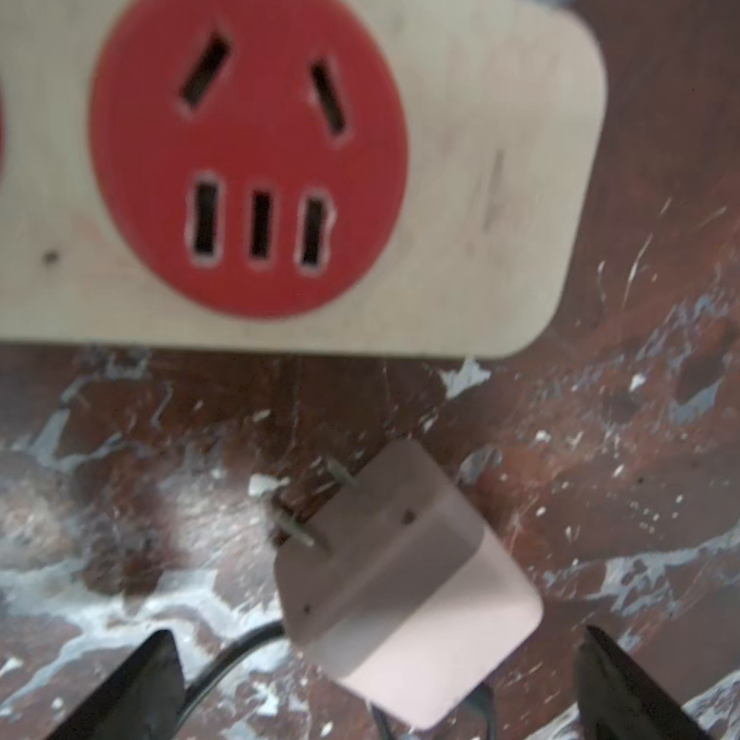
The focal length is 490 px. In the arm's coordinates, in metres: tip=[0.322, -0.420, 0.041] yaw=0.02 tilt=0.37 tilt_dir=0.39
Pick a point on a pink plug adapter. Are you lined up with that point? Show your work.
Pink plug adapter: pixel (401, 593)
Where the gripper would land: (371, 652)
Offset right in the picture ≈ 0.007 m
Offset up in the picture ≈ 0.011 m
Picture right, in the arm's axes = (cos(yaw), sin(yaw)) = (cos(0.02), sin(0.02)) = (1.000, 0.020)
Picture up, in the arm's axes = (-sin(yaw), cos(yaw)) = (-0.020, 1.000)
Move = offset right × picture right + offset up × picture up = 0.007 × (1.000, 0.020) + 0.011 × (-0.020, 1.000) = (0.007, 0.011) m
Goal = tip + move = (0.322, -0.420) + (0.007, 0.011) = (0.329, -0.409) m
Length of the move = √(0.007² + 0.011²) = 0.013 m
Lined up (within 0.02 m)? 0.013 < 0.02, so yes
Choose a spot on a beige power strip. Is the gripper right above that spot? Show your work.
Beige power strip: pixel (493, 165)
Where the gripper would land: (371, 652)
Offset right in the picture ≈ 0.017 m
Offset up in the picture ≈ 0.082 m
Picture right, in the arm's axes = (cos(yaw), sin(yaw)) = (cos(0.02), sin(0.02)) = (1.000, 0.020)
Picture up, in the arm's axes = (-sin(yaw), cos(yaw)) = (-0.020, 1.000)
Move = offset right × picture right + offset up × picture up = 0.017 × (1.000, 0.020) + 0.082 × (-0.020, 1.000) = (0.015, 0.082) m
Goal = tip + move = (0.322, -0.420) + (0.015, 0.082) = (0.337, -0.338) m
Length of the move = √(0.015² + 0.082²) = 0.083 m
Lined up (within 0.02 m)? 0.083 ≥ 0.02, so no
